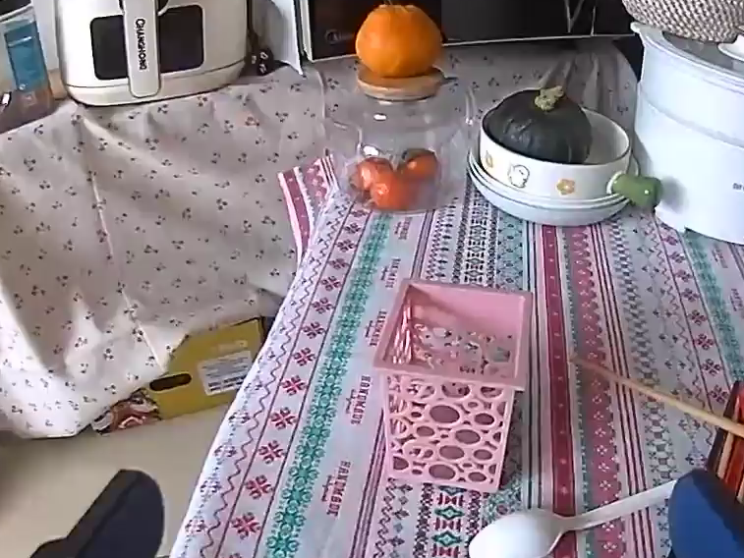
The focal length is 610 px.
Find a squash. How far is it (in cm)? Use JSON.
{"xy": [536, 123], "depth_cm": 53.1}
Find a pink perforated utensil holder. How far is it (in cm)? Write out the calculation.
Pixel: (453, 345)
Opposite edges: (437, 484), (461, 286)
Span in the image = √((461 − 437)² + (484 − 286)²) = 199 px
Real span ≈ 11.8 cm
Distance from the camera = focal length × real span ÷ span in the image = 610 × 11.8 ÷ 199 = 36.2 cm
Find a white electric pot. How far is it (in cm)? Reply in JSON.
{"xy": [737, 123], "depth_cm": 46.0}
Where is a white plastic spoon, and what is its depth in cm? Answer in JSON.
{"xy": [514, 539], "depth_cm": 30.6}
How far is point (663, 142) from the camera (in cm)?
53.2
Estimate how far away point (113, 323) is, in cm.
65.9
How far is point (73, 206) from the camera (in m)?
0.620
